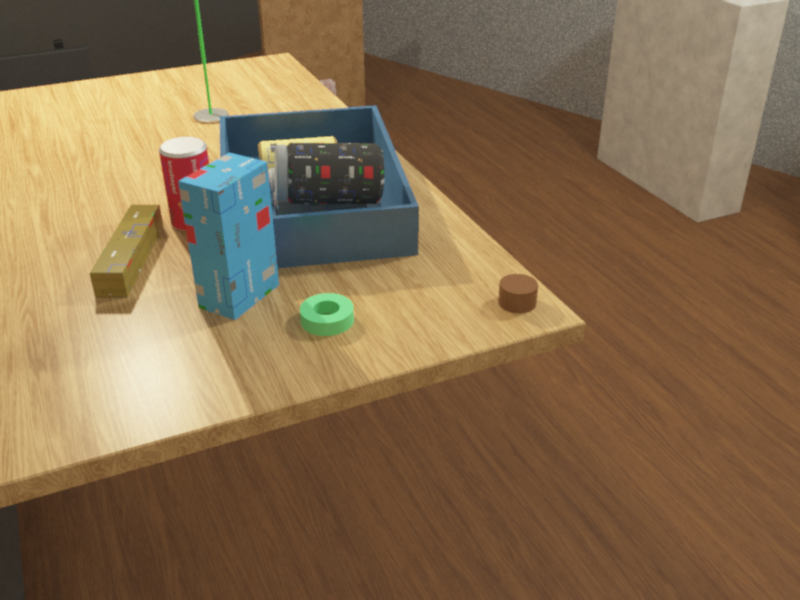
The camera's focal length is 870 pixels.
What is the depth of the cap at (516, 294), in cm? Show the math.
Physical size ≈ 4.6 cm
Edge pixels: (499, 294), (537, 294)
Size in pixels = 537 - 499 = 38 px
Depth = focal length * physical size / size in pixels = 870 * 4.6 / 38 = 105.3 cm
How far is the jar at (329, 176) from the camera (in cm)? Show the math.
Physical size ≈ 8.0 cm
Edge pixels: (329, 143), (329, 203)
Size in pixels = 203 - 143 = 60 px
Depth = focal length * physical size / size in pixels = 870 * 8.0 / 60 = 116.0 cm
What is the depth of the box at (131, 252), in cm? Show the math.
Physical size ≈ 5.2 cm
Edge pixels: (109, 241), (145, 259)
Size in pixels = sqrt((145 - 109)^2 + (259 - 241)^2) = 40 px
Depth = focal length * physical size / size in pixels = 870 * 5.2 / 40 = 113.1 cm
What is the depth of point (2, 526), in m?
1.63
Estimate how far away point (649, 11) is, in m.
2.95
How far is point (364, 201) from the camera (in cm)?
118.7
